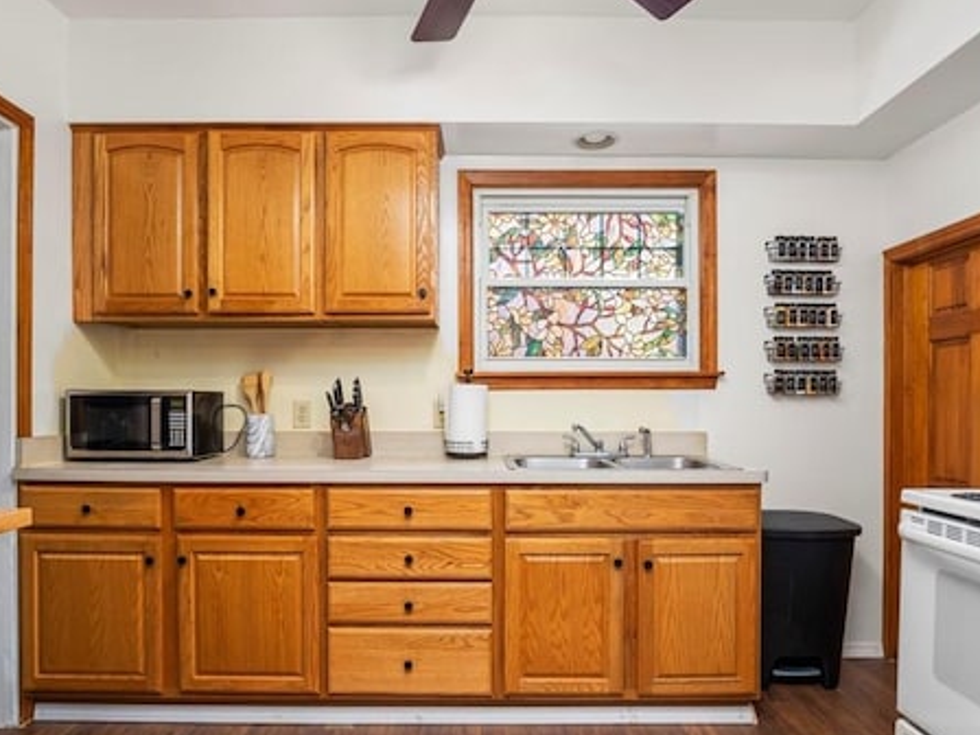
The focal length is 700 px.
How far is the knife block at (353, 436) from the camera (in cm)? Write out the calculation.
Endpoints: (350, 406), (350, 460)
True size ≈ 21.5 cm
Apparent size = 460 − 406 = 54 px
Depth = focal length × true size / apparent size = 700 × 21.5 / 54 = 278.7 cm
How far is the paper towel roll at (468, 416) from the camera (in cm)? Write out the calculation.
Endpoints: (466, 382), (465, 458)
True size ≈ 30.4 cm
Apparent size = √((466 − 465)² + (458 − 382)²) = 76 px
Depth = focal length × true size / apparent size = 700 × 30.4 / 76 = 280.0 cm
